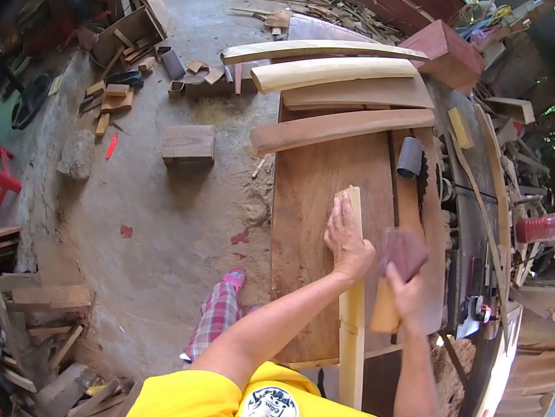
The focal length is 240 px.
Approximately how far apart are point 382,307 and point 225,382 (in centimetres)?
32.2

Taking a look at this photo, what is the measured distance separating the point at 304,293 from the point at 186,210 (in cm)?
107.4

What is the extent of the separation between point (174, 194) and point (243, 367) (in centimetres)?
117.4

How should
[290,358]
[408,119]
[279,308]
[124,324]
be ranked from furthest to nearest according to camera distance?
[124,324]
[408,119]
[290,358]
[279,308]

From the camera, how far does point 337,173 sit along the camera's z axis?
499 mm

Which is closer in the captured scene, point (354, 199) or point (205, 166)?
point (354, 199)

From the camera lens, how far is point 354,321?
1.273ft

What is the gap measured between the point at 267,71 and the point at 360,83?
258mm

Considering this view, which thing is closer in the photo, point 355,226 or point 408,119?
point 355,226

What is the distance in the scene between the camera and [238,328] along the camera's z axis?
282 mm

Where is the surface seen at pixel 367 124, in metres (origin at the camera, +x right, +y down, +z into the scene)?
(0.207, -0.202, 0.514)

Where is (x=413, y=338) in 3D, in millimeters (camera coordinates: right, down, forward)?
(224, 221, 313)

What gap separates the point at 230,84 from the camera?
4.595 ft

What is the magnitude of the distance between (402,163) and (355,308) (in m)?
0.366

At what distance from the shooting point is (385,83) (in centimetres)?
56.8

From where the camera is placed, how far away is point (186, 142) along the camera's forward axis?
1.147 m

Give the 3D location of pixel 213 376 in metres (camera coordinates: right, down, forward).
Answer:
(-0.067, 0.157, 0.181)

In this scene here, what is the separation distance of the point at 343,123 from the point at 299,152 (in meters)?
0.119

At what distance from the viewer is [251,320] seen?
11.73 inches

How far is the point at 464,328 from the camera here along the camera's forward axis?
587 millimetres

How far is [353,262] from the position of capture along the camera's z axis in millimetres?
366

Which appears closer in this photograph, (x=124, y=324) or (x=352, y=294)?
(x=352, y=294)

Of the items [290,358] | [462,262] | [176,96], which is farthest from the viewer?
[176,96]
